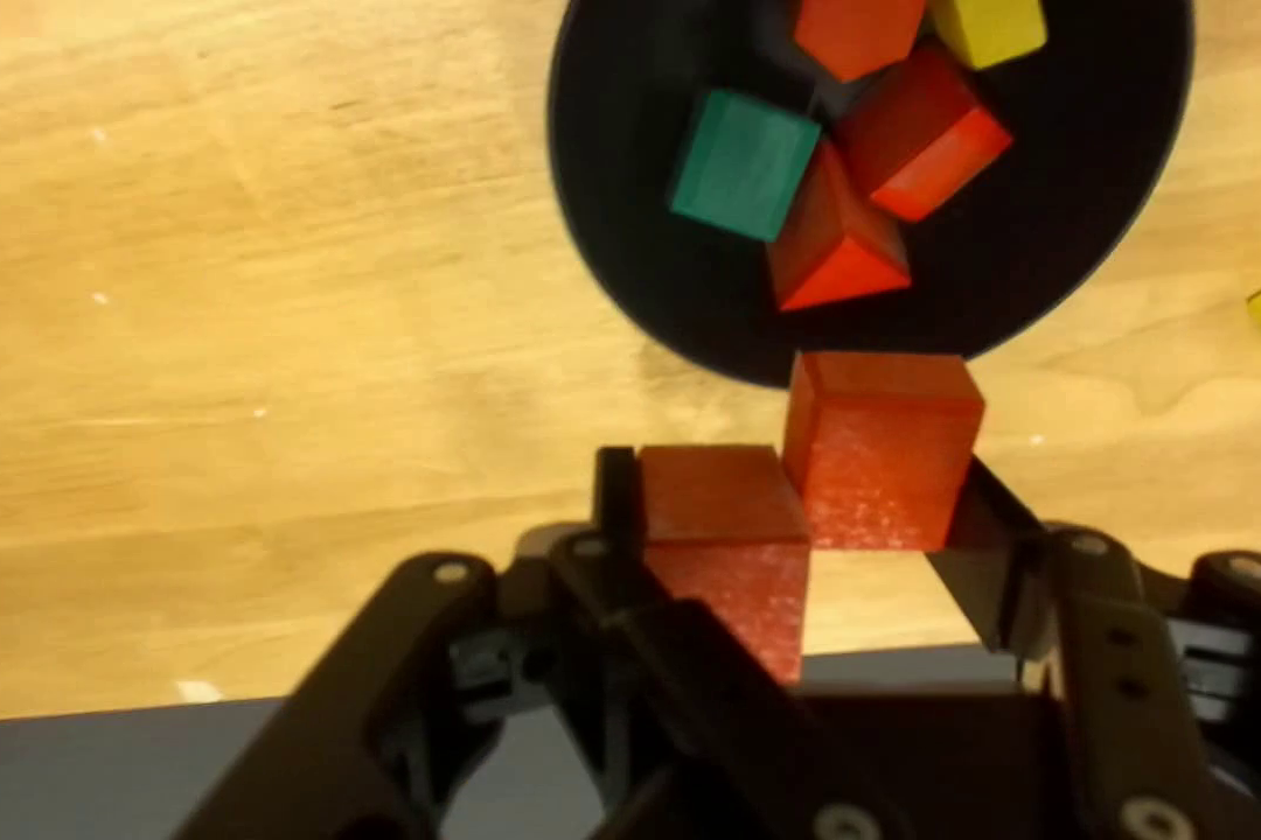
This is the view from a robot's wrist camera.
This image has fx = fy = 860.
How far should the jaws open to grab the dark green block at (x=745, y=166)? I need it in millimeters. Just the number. 38
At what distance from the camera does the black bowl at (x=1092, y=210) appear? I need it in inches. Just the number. 10.2
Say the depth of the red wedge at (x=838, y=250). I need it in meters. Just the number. 0.267
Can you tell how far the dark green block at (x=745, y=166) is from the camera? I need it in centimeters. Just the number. 27.2
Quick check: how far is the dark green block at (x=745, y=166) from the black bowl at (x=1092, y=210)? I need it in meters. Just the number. 0.105
